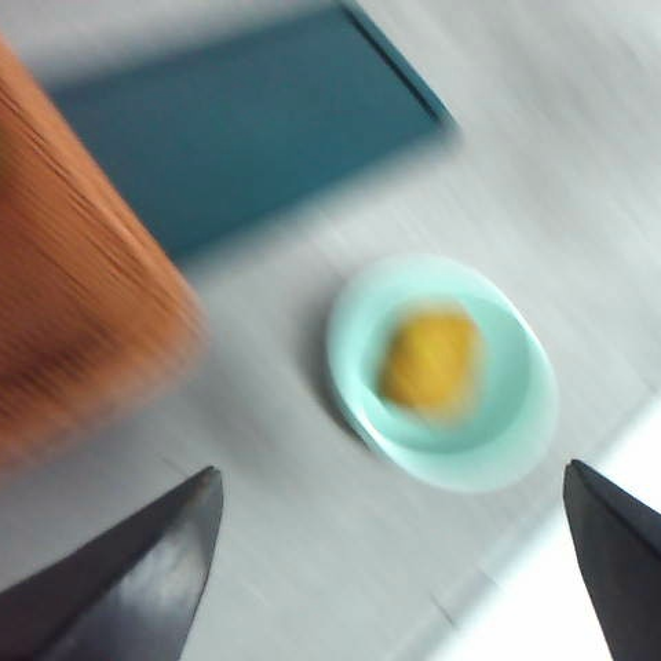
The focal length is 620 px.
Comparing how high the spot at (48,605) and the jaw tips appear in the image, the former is lower.
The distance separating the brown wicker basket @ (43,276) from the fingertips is 27.7 centimeters.
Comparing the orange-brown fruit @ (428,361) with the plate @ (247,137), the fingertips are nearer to the orange-brown fruit.
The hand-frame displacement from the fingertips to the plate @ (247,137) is 9.8 centimeters left, 4.7 centimeters up and 32.1 centimeters forward.
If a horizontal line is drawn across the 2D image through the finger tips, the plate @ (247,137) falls above it.
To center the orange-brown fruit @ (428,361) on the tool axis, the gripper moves 1.7 centimeters right and 6.2 centimeters down.
